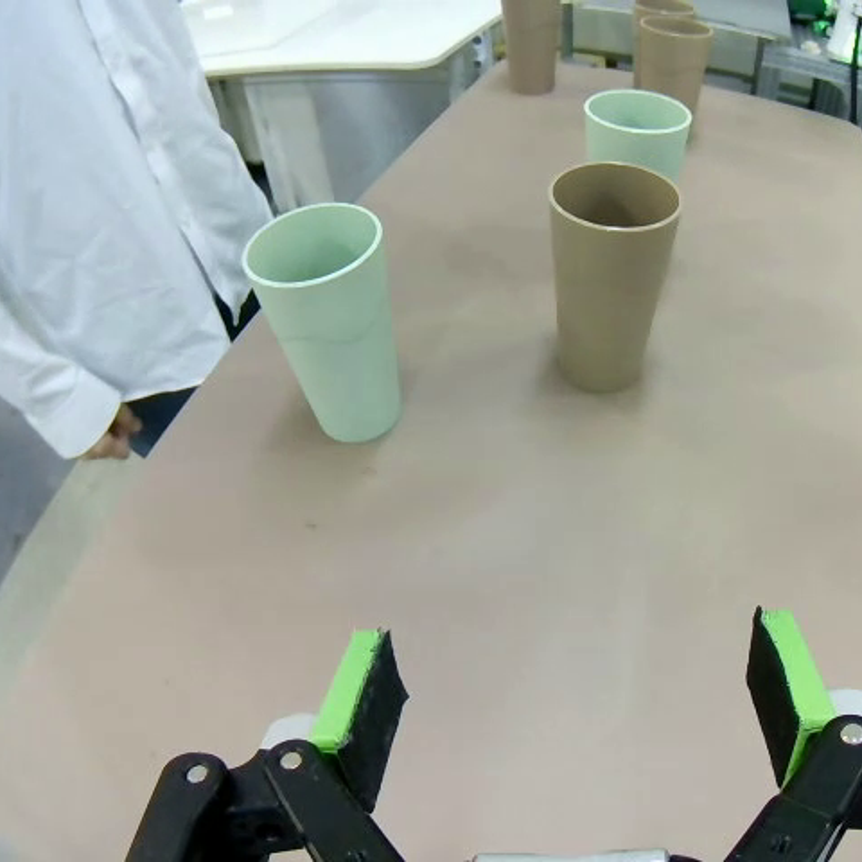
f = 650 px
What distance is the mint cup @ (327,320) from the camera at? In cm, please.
37.8 centimeters
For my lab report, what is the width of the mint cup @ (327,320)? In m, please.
0.075 meters
